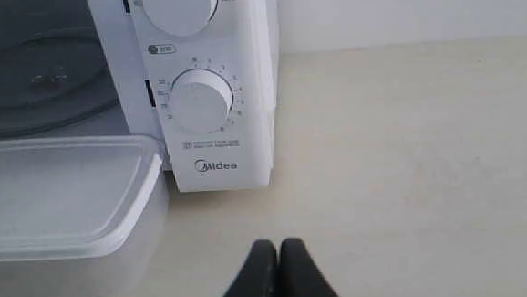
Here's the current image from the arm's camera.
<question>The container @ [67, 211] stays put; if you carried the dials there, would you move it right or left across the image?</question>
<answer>left</answer>
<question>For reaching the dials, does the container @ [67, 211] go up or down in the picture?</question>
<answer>up</answer>
